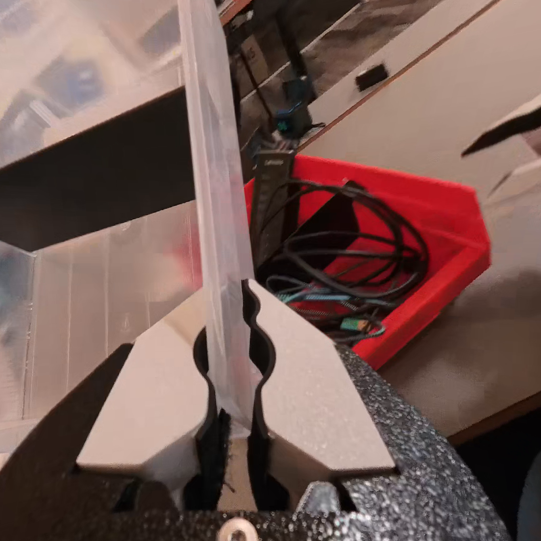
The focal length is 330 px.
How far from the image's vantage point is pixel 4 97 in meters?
0.26

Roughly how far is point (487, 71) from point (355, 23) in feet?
12.04

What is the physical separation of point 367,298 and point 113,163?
23.7cm

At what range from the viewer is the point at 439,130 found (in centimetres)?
52.8

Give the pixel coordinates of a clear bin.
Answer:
[14, 136]

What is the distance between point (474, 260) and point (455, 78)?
443 millimetres

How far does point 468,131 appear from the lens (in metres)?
0.49

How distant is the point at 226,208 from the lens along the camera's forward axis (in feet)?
0.46

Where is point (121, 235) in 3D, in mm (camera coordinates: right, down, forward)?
(-111, -24, 234)

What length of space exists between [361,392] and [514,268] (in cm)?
31.8

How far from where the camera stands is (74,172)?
7.12 inches

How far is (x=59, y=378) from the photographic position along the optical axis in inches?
8.05

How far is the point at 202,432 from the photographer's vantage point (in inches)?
2.54

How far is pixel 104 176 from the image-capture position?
0.19m

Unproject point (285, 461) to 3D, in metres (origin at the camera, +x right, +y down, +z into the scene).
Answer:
(0.003, 0.041, 0.065)
